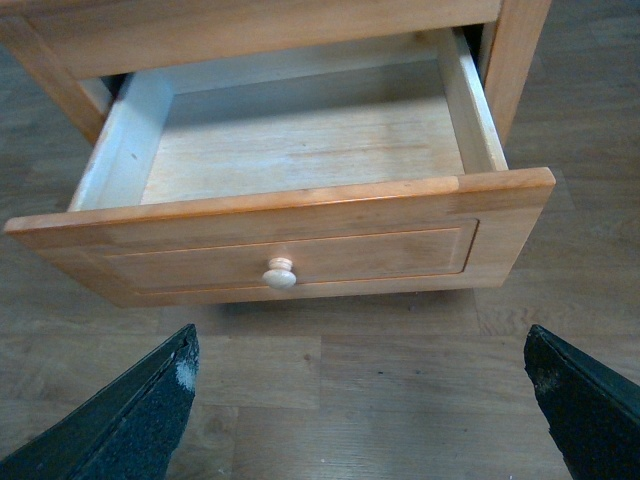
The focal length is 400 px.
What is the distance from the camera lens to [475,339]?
593 mm

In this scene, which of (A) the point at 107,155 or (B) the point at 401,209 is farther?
(A) the point at 107,155

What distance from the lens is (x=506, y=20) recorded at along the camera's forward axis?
1.017 ft

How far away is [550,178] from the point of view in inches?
9.08

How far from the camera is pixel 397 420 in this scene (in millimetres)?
549

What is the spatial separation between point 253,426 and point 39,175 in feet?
2.623

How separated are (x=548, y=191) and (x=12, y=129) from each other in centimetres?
128.5

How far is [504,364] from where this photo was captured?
22.38 inches

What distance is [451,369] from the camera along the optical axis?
575 mm

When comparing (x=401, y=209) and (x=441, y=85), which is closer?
(x=401, y=209)

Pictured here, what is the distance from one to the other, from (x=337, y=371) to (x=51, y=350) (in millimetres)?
503

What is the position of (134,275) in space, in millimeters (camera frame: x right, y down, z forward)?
(-154, 25, 327)

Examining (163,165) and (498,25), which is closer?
(498,25)

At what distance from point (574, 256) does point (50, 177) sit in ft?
3.610

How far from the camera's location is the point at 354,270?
12.52 inches

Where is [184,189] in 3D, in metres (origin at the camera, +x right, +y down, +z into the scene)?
(-0.143, -0.058, 0.416)

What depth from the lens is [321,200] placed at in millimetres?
243
